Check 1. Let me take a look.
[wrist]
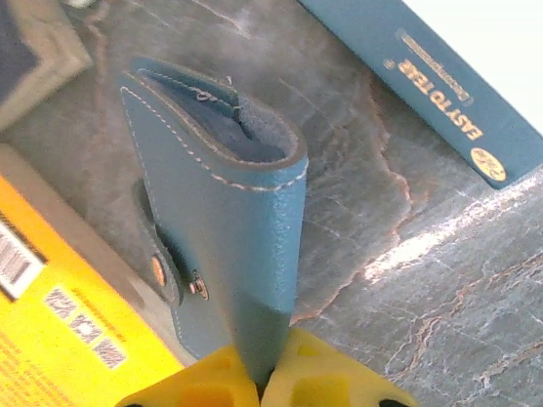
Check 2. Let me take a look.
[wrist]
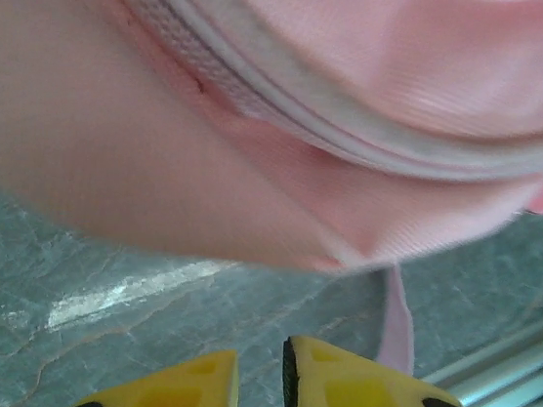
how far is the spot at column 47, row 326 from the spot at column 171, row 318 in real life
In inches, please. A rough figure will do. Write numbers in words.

two inches

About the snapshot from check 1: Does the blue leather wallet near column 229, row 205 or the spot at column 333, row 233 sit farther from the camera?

the spot at column 333, row 233

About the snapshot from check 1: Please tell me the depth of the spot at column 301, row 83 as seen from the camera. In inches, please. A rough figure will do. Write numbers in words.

five inches

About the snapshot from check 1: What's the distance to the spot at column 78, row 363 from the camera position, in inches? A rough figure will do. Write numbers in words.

seven inches

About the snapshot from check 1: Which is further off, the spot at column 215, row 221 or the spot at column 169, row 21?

the spot at column 169, row 21

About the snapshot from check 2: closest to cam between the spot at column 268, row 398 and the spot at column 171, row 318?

the spot at column 171, row 318

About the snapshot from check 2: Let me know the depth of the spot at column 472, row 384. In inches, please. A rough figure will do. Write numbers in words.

eleven inches

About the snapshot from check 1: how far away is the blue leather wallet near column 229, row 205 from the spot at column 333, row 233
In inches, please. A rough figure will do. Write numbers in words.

three inches

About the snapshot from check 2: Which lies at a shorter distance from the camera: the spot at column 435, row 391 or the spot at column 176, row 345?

the spot at column 435, row 391

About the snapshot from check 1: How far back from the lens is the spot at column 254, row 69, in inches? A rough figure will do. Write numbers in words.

five inches

